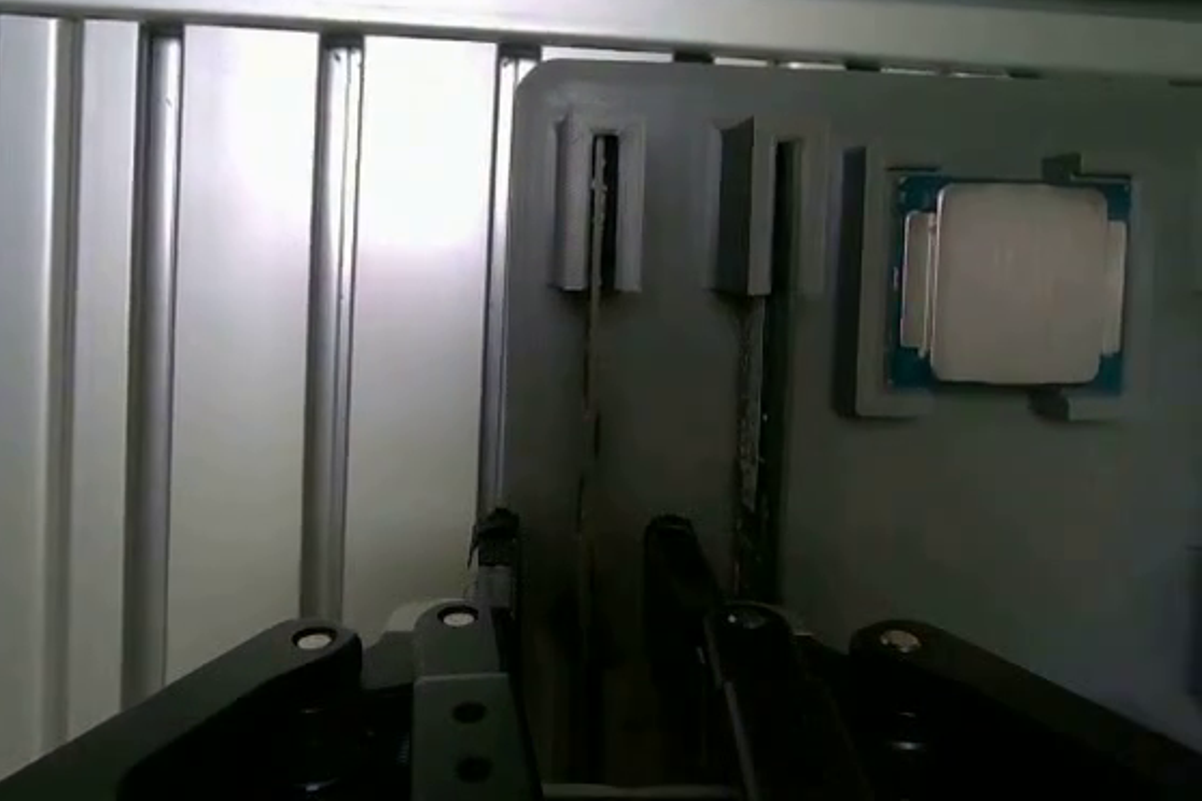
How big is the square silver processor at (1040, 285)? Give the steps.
True size ≈ 4.8 cm
Opposite edges: (902, 279), (1122, 289)
Size in pixels = √((1122 − 902)² + (289 − 279)²) = 220 px
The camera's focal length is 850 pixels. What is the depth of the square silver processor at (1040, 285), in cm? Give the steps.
Depth = focal length × true size ÷ size in pixels = 850 × 4.8 ÷ 220 = 18.5 cm
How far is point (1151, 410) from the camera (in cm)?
19.1
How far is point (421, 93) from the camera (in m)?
0.19
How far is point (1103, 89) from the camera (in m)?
0.19
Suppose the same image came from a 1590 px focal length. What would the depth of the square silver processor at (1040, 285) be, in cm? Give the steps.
Depth = focal length × true size ÷ size in pixels = 1590 × 4.8 ÷ 220 = 34.7 cm
